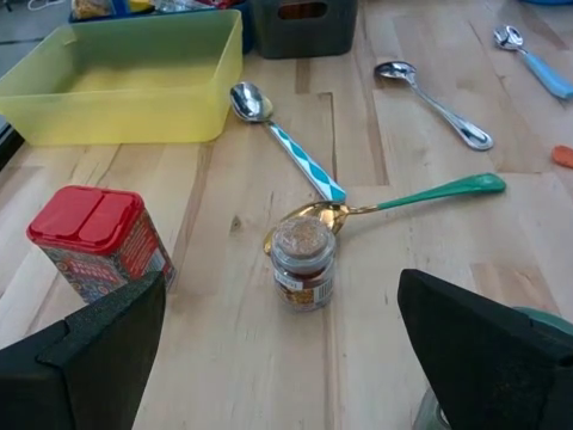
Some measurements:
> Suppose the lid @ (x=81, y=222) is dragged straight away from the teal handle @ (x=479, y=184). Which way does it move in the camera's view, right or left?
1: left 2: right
1
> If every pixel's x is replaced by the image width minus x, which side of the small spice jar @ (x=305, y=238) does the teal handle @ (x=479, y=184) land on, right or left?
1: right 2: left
2
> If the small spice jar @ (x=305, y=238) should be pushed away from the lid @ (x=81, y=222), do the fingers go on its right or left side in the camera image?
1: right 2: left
2
